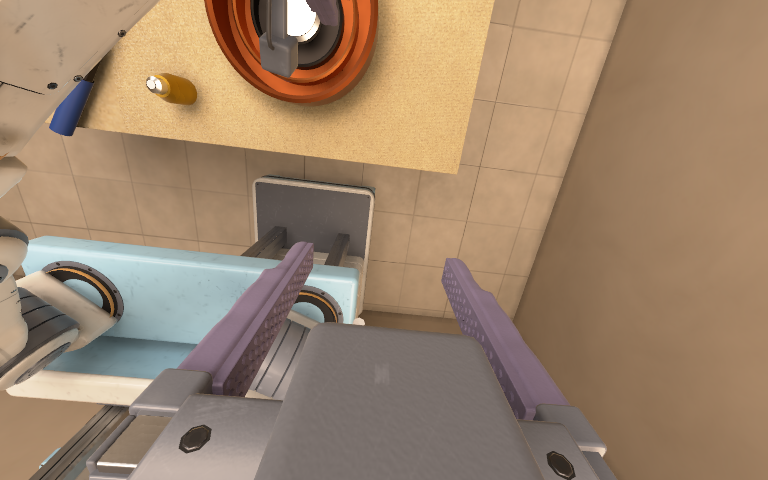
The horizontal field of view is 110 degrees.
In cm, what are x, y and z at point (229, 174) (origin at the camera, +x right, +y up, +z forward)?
(-80.5, 34.1, 141.4)

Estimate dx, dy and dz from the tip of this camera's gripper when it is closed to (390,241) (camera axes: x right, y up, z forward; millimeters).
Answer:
(40, 5, 1384)

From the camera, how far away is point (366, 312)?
169.6 centimetres

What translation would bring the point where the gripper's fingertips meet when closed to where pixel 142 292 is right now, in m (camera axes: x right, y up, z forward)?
(-0.397, -0.073, 0.281)

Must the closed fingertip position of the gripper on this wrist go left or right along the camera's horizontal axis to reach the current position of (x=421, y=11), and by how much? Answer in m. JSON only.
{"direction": "right", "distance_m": 0.081}

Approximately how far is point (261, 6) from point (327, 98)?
0.220m

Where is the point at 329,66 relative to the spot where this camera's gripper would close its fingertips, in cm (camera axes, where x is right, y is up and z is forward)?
(-11.5, 38.9, 41.8)

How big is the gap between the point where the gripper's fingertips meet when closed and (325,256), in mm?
1161

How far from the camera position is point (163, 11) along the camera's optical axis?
1.837 ft

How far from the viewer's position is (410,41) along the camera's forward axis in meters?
0.580

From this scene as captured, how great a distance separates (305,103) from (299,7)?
162 millimetres

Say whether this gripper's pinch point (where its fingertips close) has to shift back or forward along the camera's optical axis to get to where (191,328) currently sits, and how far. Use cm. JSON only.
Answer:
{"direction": "forward", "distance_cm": 30.8}

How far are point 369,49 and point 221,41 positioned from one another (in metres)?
0.283

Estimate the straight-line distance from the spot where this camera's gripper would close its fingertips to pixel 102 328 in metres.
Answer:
0.546

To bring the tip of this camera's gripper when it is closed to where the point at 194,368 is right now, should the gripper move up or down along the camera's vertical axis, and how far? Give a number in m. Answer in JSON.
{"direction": "down", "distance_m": 0.020}

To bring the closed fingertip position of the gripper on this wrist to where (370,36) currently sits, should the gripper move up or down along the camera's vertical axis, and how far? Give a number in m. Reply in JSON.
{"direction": "up", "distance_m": 0.400}

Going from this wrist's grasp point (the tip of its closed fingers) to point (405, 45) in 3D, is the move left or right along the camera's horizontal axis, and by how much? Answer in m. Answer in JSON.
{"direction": "right", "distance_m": 0.049}

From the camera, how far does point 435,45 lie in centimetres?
58.3

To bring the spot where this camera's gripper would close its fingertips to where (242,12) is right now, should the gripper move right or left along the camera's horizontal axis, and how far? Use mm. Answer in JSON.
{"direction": "left", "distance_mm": 279}

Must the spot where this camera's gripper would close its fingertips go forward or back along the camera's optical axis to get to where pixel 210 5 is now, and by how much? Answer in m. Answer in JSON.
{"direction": "forward", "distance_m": 0.331}
